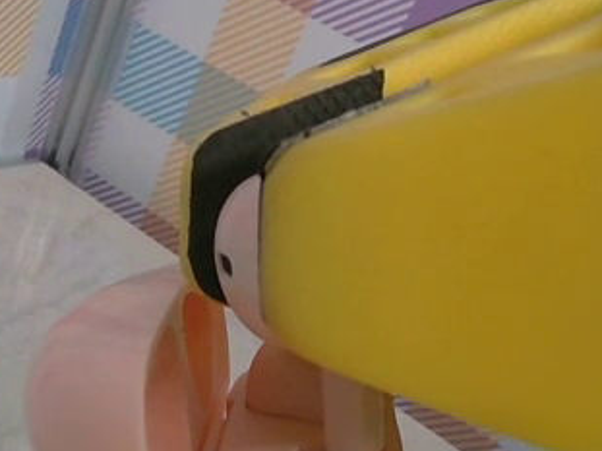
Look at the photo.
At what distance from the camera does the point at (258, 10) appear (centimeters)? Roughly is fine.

75 cm.

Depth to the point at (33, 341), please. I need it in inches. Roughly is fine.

21 in.

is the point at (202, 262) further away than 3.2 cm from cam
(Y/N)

Y.

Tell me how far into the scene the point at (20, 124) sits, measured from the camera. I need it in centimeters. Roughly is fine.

80 cm.

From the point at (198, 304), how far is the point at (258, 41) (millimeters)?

692 mm.

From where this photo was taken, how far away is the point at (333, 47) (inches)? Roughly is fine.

28 in.

